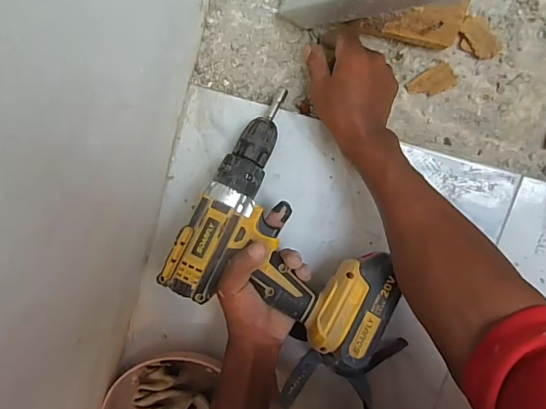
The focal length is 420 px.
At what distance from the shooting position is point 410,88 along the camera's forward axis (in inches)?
18.17

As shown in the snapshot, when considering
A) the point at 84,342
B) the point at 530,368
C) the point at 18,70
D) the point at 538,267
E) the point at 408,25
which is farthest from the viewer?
the point at 538,267

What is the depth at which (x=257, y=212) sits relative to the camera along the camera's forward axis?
16.55 inches

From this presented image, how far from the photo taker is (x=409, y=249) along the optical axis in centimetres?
34.6

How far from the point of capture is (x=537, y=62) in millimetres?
452

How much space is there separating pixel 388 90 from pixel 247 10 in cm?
17.7

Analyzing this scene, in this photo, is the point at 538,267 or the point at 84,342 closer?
the point at 84,342

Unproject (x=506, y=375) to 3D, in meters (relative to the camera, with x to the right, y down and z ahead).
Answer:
(0.144, 0.105, 0.258)

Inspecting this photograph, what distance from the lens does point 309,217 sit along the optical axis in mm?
479

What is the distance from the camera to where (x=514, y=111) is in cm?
46.2

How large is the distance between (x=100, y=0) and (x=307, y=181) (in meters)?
0.284

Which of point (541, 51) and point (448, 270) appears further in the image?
point (541, 51)

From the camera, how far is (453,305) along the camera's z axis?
309 mm

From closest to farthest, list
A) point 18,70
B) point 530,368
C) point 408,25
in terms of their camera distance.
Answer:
point 18,70, point 530,368, point 408,25

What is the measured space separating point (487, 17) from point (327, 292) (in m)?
0.339

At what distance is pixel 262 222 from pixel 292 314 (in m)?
0.096

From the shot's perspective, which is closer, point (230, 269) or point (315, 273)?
point (230, 269)

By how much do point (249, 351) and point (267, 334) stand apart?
0.023 metres

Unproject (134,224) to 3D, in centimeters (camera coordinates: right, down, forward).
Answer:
(-13.8, 2.0, 41.8)

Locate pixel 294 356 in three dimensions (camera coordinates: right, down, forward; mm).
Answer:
(24, 173, 478)

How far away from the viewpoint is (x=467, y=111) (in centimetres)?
46.5

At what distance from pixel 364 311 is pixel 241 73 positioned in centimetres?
28.4

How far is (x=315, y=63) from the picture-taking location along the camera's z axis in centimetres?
42.5
